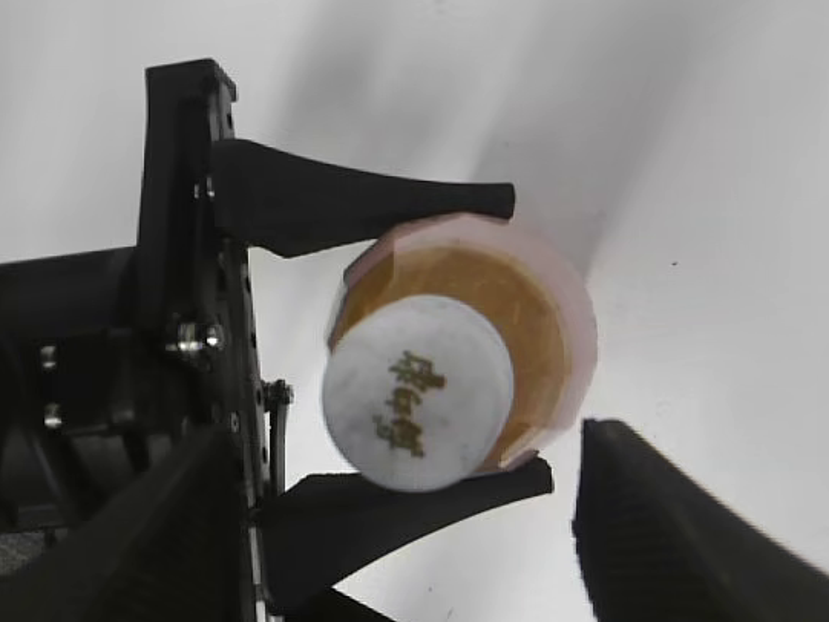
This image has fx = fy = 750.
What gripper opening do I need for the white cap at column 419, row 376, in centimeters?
3.1
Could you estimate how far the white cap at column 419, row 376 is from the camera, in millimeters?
115
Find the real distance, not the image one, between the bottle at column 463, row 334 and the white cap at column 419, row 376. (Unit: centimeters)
0.9
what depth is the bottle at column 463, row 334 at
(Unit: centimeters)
11.7
